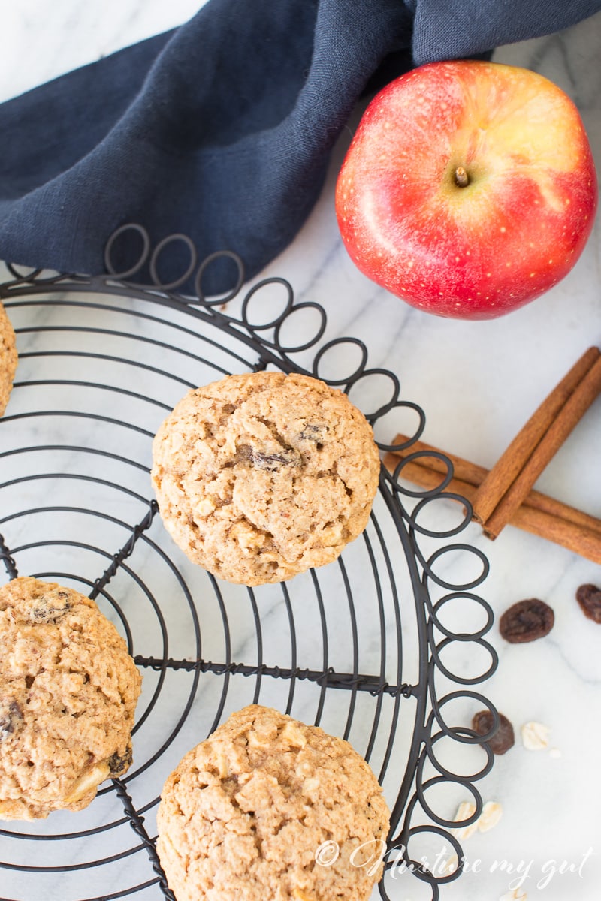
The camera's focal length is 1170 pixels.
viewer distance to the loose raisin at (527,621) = 13.9 in.
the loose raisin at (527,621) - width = 0.5 in.
